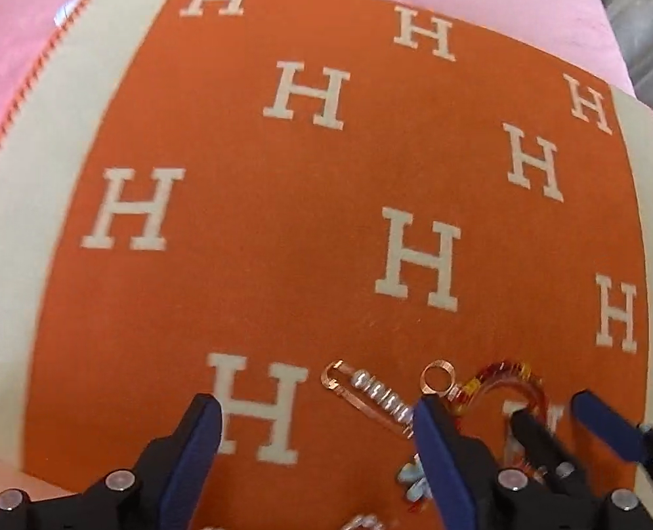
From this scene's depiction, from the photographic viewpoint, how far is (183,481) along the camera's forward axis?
0.083 meters

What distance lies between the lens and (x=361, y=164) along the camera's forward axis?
0.722 ft

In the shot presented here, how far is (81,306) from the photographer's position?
0.175 metres

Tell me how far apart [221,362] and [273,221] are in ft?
0.244

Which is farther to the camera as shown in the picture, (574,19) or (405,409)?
(574,19)

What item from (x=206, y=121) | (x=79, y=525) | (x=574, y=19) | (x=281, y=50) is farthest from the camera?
(x=574, y=19)

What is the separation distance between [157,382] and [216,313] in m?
0.043

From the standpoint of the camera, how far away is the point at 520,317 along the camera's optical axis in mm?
210

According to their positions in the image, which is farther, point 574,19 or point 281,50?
point 574,19

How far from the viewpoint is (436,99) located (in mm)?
245

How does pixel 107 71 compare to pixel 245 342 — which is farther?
pixel 107 71

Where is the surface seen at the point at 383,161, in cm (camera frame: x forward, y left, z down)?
(22.3, -3.2, -5.9)

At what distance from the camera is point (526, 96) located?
0.263 meters

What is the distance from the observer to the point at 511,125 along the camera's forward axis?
250mm

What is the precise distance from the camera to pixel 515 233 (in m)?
0.224

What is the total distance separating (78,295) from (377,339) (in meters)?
0.152

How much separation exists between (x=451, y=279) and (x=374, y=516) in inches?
5.07

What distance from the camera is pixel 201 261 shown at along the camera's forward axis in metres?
0.191

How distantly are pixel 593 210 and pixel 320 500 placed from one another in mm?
258

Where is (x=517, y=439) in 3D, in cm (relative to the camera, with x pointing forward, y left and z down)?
(17.2, -9.6, 8.6)

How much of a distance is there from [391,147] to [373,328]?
0.348ft

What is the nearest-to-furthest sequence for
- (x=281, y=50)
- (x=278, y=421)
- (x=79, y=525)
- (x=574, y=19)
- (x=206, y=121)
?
1. (x=79, y=525)
2. (x=278, y=421)
3. (x=206, y=121)
4. (x=281, y=50)
5. (x=574, y=19)

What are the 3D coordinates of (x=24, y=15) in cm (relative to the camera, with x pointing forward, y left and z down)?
(31.8, 36.6, -31.7)
